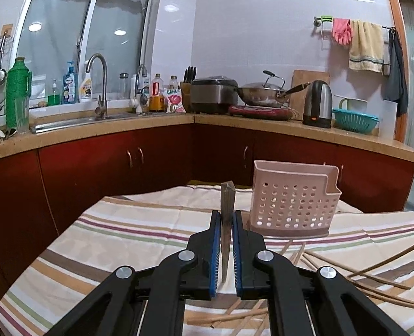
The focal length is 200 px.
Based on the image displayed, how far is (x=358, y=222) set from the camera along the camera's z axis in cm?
38.5

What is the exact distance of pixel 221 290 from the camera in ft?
0.83

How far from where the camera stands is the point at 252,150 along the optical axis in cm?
88.1

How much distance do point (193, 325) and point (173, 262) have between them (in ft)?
0.69

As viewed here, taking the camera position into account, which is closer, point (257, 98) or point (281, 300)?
point (281, 300)

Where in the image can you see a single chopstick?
[226,214]

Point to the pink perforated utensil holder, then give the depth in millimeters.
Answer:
(291, 201), 343 millimeters

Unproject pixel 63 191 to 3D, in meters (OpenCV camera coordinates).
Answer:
(-0.505, 0.083, 0.564)

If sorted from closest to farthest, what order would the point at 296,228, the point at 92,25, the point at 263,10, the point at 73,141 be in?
the point at 296,228 < the point at 73,141 < the point at 92,25 < the point at 263,10

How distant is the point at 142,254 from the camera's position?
322mm

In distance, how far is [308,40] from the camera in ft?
3.34

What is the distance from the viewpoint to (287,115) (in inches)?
39.63

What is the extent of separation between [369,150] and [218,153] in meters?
0.70

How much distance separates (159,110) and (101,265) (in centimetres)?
114.1

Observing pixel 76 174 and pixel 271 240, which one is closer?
pixel 271 240

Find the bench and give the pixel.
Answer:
(96,243)

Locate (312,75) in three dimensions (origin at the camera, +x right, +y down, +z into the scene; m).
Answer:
(0.662, -0.601, 1.055)

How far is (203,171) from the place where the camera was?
110.1cm

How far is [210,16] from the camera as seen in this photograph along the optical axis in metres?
1.42

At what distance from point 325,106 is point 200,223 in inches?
30.34
